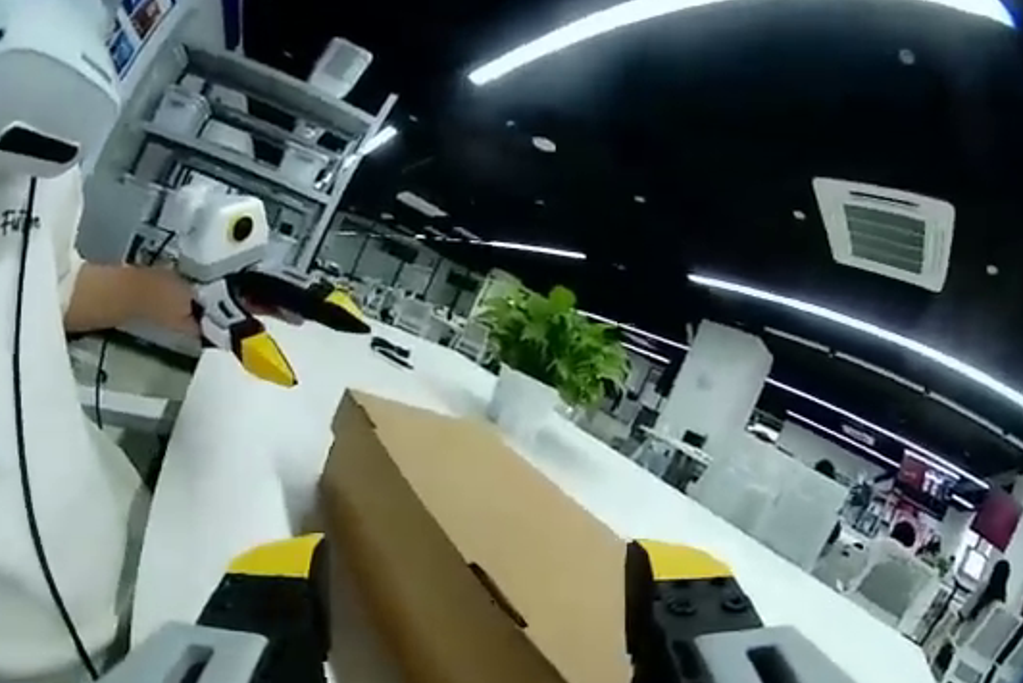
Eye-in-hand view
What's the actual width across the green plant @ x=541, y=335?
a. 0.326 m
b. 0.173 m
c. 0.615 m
b
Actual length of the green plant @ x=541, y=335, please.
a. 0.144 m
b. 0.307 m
b
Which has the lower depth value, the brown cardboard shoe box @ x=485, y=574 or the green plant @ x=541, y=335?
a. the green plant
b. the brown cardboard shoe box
b
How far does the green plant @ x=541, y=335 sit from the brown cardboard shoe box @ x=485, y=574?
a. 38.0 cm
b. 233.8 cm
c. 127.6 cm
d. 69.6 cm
d
